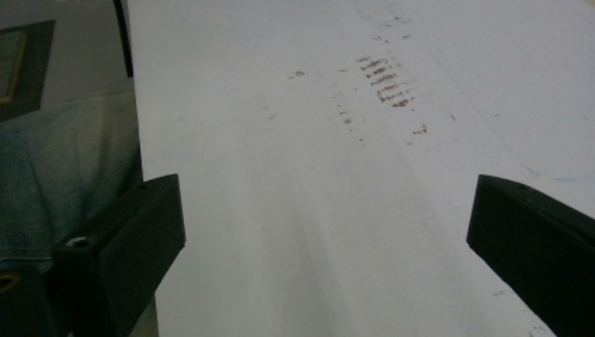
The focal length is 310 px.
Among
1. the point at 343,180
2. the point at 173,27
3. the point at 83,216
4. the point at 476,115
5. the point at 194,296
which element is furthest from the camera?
the point at 83,216

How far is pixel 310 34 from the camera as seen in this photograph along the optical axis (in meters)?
0.335

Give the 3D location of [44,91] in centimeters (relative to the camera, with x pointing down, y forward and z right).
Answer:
(-28.9, 115.2, -96.3)

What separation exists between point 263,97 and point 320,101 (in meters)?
0.056

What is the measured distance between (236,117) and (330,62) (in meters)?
0.113

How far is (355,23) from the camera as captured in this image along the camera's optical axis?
341 millimetres

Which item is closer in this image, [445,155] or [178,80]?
[445,155]

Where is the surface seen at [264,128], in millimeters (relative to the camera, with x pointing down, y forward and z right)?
(-36, 277, -30)

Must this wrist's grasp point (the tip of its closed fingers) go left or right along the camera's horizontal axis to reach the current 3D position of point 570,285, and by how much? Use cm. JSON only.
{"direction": "right", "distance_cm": 5.0}

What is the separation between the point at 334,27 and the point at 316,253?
25.0 centimetres

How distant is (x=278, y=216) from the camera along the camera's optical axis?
0.777ft

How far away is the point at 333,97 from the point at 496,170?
0.498ft

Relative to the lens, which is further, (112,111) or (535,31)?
(112,111)

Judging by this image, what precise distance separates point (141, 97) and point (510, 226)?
319mm

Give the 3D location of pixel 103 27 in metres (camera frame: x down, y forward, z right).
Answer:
(-0.615, 1.322, -0.848)

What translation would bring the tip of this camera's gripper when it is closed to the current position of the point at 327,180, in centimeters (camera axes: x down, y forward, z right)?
(0.4, 13.7, 1.6)

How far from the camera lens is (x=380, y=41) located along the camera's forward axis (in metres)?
0.325

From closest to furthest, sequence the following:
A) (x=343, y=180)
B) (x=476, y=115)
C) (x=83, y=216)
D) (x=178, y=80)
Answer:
(x=343, y=180)
(x=476, y=115)
(x=178, y=80)
(x=83, y=216)

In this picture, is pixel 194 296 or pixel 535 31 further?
pixel 535 31

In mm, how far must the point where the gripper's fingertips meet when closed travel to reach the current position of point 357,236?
128

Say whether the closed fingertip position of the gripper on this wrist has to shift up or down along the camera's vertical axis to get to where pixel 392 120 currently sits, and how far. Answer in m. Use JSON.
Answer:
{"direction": "up", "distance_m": 0.050}

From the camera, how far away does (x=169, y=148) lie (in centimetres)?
27.2

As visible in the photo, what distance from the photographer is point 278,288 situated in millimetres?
212

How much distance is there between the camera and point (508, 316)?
0.647 ft

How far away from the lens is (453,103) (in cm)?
28.1

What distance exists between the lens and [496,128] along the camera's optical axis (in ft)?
0.875

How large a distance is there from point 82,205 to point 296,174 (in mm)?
315
